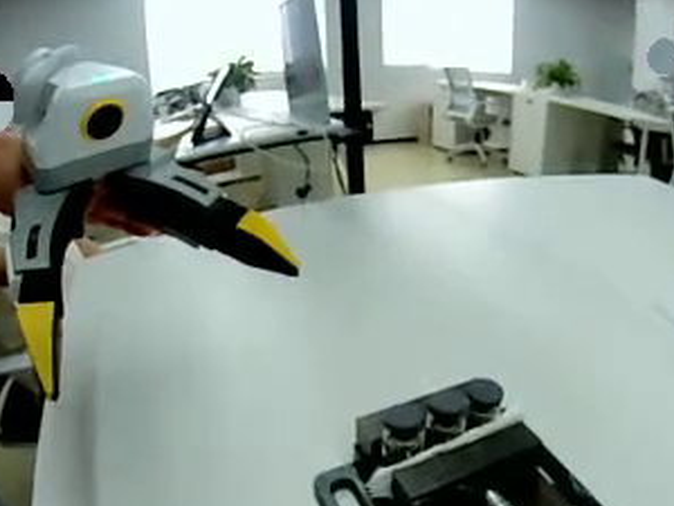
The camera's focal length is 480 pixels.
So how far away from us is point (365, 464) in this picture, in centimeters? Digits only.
23.3
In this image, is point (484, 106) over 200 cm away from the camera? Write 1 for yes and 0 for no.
1
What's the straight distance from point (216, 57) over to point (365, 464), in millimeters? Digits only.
4354
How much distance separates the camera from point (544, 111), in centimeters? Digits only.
321.2
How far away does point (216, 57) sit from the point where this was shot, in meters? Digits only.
3.987
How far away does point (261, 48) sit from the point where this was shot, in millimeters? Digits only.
4059
